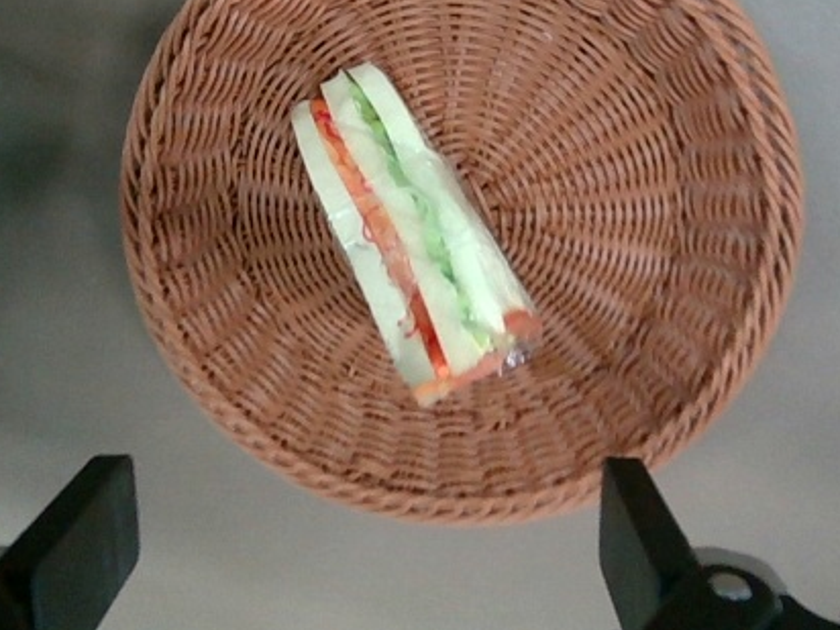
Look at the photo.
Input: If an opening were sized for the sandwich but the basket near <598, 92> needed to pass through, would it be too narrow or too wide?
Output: Too narrow.
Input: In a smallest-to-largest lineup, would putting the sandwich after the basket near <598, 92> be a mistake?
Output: Yes.
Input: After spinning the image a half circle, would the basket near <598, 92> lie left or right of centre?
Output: Left.
